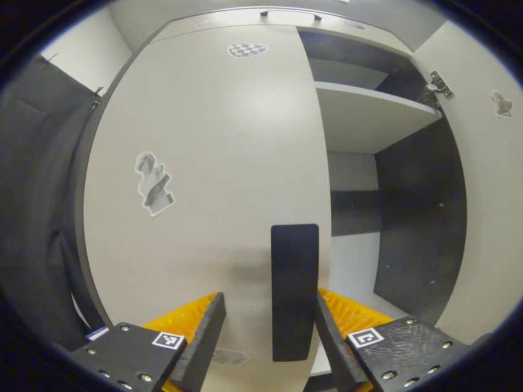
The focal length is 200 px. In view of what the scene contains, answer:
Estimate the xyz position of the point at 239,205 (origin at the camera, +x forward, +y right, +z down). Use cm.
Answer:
(15.3, -1.7, 0.8)

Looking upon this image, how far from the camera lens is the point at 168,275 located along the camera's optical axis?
147mm

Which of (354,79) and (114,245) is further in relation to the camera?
(354,79)

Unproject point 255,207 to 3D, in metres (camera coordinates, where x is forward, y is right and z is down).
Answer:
(0.153, -0.005, 0.010)

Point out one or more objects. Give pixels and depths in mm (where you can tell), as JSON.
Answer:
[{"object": "pale shelf", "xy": [369, 118], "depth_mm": 274}, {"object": "cabinet", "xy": [266, 20]}, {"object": "handle", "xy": [293, 291], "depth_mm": 109}]

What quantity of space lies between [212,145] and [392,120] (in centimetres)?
31.3

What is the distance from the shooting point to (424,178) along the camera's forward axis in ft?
0.89

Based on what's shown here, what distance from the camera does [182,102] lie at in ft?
0.55

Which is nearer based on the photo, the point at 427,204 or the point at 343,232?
the point at 427,204

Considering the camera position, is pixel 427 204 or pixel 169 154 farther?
pixel 427 204

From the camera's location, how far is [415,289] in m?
0.27

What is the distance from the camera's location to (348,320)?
80 millimetres

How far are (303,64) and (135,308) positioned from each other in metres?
0.36

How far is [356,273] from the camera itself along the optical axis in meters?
0.43

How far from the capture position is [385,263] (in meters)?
0.40

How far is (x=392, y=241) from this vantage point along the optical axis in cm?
37.8

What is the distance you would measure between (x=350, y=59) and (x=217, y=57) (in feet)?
0.91

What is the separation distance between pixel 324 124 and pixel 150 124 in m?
0.28
